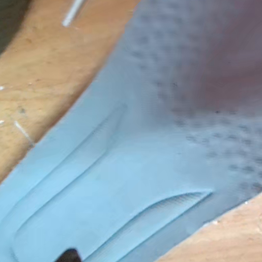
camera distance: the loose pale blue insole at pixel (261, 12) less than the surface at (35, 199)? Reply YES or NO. YES
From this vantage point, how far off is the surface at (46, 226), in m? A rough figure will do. 0.18 m
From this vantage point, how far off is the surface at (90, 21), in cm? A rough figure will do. 14 cm
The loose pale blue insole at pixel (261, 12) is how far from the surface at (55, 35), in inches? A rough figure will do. 3 in
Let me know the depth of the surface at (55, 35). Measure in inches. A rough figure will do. 6 in
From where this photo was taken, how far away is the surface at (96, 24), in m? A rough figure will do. 0.14 m
